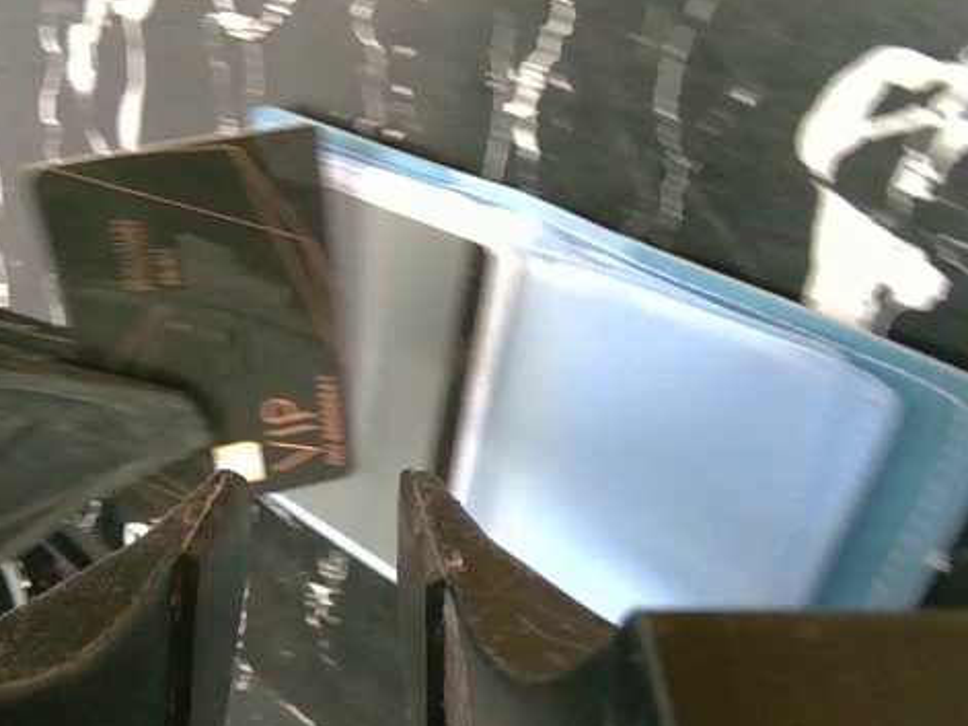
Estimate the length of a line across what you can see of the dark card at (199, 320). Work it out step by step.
Actual span ≈ 5.1 cm
Edges: (76, 338), (334, 301)
Span in pixels = √((334 - 76)² + (338 - 301)²) = 261 px
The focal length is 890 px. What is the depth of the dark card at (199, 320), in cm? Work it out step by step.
Depth = focal length × actual span / span in pixels = 890 × 5.1 / 261 = 17.4 cm
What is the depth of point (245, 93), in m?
0.22
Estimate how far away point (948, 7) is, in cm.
11.5
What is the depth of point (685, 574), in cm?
15.7
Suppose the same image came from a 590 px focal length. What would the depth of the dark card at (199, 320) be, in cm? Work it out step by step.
Depth = focal length × actual span / span in pixels = 590 × 5.1 / 261 = 11.5 cm
